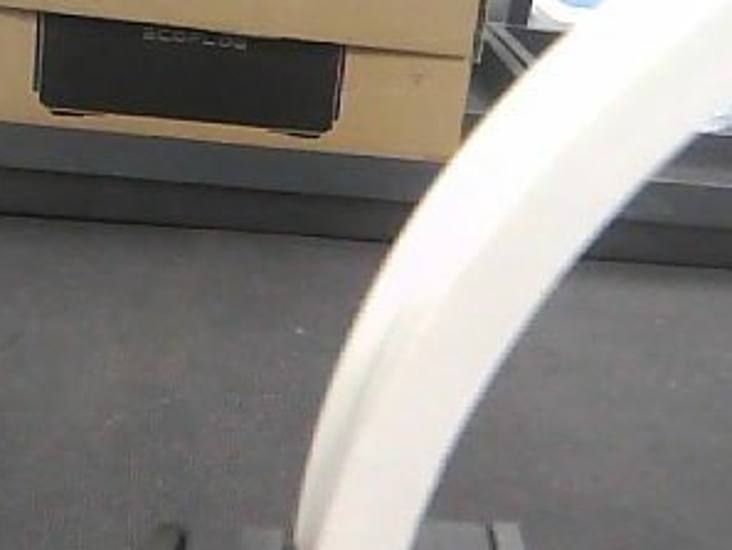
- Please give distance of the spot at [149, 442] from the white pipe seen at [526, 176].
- about 0.640 m
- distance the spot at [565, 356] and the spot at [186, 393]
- about 0.285 m
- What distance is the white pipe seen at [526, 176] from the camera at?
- about 0.087 m
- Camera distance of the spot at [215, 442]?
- about 0.714 m
